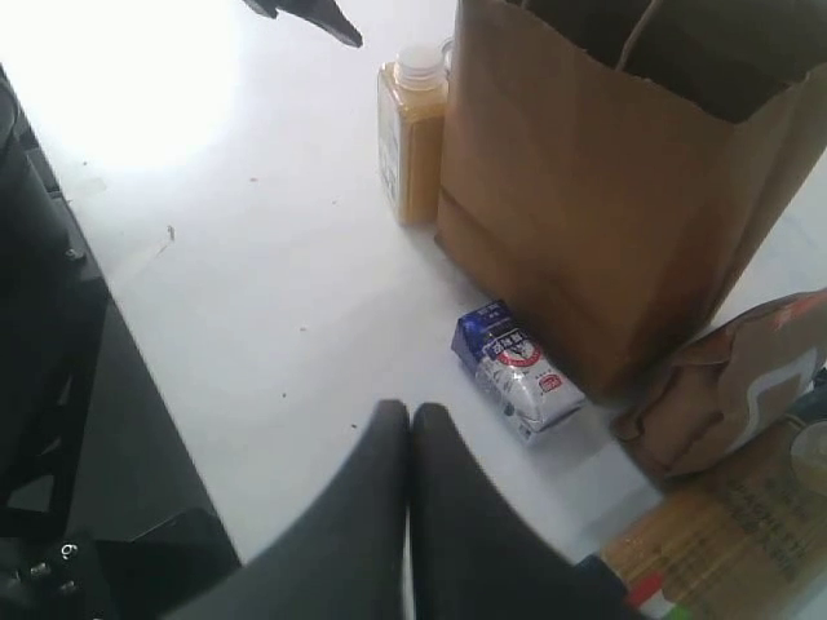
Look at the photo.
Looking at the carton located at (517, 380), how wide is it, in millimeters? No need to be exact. 52 mm
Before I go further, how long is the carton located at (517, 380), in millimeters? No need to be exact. 106 mm
